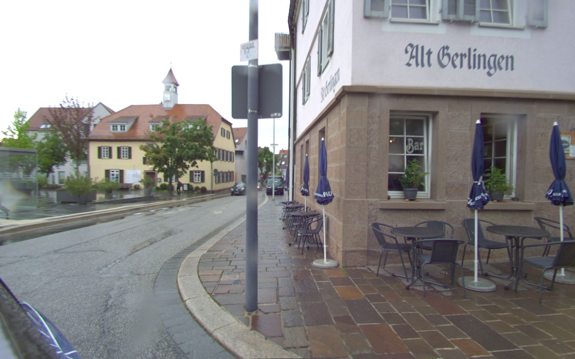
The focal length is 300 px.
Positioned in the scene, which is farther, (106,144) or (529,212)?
(106,144)

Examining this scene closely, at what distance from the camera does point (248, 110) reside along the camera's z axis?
325 cm

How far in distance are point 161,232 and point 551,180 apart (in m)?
10.0

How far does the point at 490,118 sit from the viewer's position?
17.0 feet

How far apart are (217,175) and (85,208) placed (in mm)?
23831

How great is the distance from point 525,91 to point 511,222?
7.09 ft

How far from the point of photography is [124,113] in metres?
44.4

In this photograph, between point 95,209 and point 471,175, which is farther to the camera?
point 95,209

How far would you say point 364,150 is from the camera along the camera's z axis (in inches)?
190

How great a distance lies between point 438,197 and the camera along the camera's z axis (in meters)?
5.03

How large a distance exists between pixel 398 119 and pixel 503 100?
5.57 feet

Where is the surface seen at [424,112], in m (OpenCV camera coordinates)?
(2.31, -1.05, 4.87)

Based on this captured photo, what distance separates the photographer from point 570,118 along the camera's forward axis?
5.09 m

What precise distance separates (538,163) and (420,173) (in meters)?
2.01

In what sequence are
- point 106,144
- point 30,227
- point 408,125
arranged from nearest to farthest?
point 408,125
point 30,227
point 106,144

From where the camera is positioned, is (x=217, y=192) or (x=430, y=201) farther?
(x=217, y=192)

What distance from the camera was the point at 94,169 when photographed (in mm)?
39868

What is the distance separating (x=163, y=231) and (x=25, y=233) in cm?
458

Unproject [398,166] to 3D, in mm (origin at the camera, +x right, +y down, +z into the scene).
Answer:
(2035, -203, 5281)

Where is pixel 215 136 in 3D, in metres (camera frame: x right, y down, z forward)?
(-8.87, -5.31, 39.27)

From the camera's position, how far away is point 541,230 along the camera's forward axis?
16.4ft

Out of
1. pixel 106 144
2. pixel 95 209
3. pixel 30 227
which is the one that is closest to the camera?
pixel 30 227

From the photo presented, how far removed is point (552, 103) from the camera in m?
5.05
